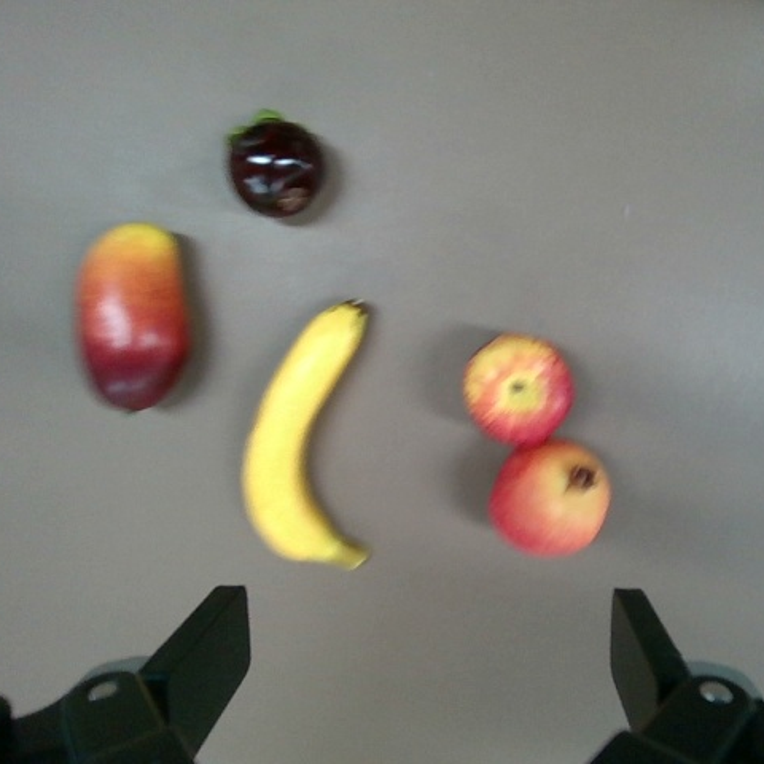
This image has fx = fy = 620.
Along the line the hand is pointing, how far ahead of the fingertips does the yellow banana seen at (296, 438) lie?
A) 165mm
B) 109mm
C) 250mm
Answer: C) 250mm
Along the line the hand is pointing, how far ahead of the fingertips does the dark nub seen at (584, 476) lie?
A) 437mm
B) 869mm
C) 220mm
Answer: C) 220mm
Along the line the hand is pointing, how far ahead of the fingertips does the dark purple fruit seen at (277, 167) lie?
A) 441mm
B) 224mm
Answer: B) 224mm
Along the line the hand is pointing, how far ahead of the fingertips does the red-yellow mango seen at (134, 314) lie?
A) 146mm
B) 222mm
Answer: B) 222mm
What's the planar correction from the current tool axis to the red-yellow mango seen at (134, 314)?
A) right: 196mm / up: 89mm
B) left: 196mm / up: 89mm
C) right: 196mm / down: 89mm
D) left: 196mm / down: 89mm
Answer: B) left: 196mm / up: 89mm
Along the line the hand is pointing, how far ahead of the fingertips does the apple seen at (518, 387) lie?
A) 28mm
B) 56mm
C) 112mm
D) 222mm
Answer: D) 222mm
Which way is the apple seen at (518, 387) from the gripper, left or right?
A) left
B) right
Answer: B) right
